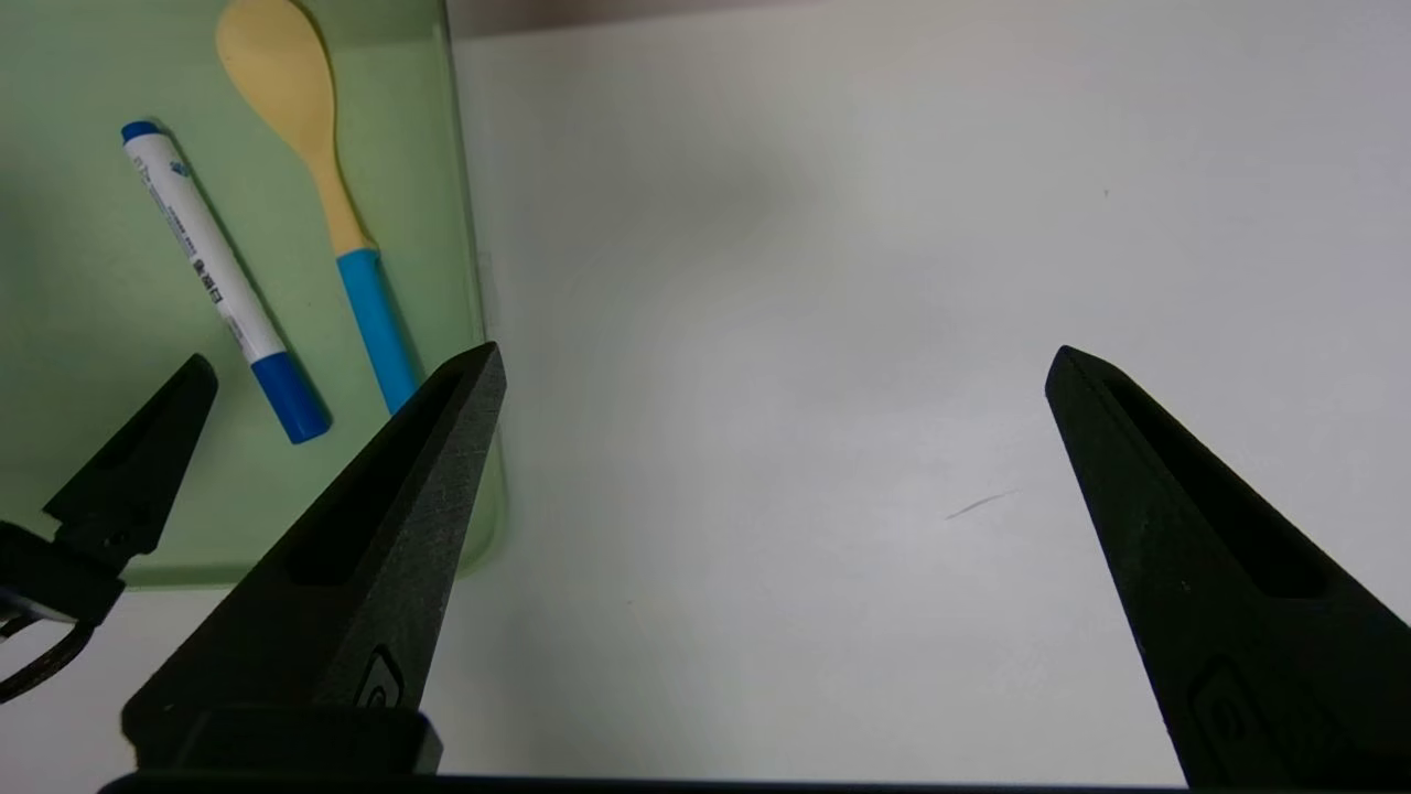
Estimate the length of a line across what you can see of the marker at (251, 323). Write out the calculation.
Real size ≈ 14.6 cm
Endpoints: (136, 121), (316, 437)
Apparent size = sqrt((316 - 136)^2 + (437 - 121)^2) = 364 px
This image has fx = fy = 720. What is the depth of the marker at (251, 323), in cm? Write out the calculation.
Distance from the camera = focal length * real size / apparent size = 720 * 14.6 / 364 = 28.9 cm
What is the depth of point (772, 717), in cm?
32.2
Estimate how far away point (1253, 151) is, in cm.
26.7
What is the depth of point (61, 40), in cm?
29.9
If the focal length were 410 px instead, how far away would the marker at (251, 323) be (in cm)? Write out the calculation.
Distance from the camera = focal length * real size / apparent size = 410 * 14.6 / 364 = 16.4 cm
